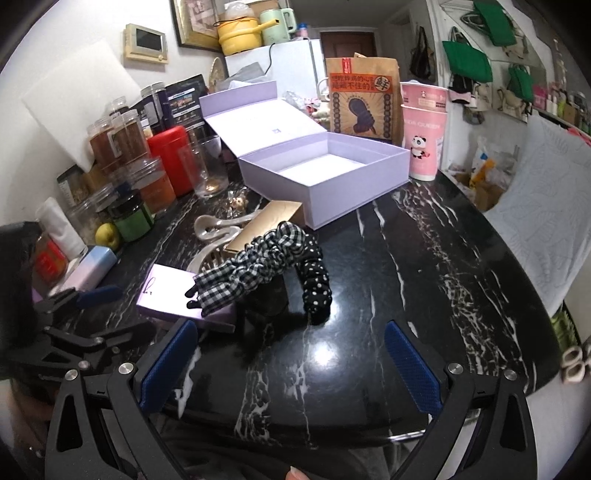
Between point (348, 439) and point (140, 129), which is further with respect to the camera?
point (140, 129)

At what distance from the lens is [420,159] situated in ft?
1.071

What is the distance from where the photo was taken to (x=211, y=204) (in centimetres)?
39.6

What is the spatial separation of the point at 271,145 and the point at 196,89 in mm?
287

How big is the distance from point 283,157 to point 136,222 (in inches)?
12.40

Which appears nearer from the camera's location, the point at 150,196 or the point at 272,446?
the point at 272,446

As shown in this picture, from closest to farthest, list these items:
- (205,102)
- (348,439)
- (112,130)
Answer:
1. (348,439)
2. (112,130)
3. (205,102)

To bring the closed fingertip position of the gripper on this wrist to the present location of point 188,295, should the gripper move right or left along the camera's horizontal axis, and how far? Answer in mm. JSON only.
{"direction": "left", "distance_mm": 78}

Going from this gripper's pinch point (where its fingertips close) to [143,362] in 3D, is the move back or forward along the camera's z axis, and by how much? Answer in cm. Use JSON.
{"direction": "back", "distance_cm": 6.1}

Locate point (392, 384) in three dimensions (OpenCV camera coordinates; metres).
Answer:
(0.073, 0.095, 0.132)

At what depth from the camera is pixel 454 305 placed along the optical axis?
16.6cm

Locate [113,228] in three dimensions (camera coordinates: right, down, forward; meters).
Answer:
(-0.325, -0.044, 0.324)

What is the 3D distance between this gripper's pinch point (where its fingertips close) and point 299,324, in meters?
0.062

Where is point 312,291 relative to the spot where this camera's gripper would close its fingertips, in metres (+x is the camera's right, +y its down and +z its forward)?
(0.016, -0.005, 0.054)

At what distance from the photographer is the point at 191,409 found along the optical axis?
0.135 meters

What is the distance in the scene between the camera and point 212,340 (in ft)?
0.605

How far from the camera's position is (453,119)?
4.500 feet

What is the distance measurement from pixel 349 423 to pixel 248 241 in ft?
0.598

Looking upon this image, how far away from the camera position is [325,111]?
1.903 feet

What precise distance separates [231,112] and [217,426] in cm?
61.2

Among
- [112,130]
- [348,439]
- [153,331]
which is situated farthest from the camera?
[112,130]

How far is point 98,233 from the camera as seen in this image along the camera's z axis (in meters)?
0.308

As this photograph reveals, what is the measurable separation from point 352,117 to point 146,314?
501 mm

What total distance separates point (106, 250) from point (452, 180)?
233.0cm

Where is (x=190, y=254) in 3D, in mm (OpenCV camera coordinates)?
(-137, 4, 288)

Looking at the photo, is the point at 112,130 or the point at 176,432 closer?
the point at 176,432

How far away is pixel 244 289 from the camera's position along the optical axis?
15.3cm
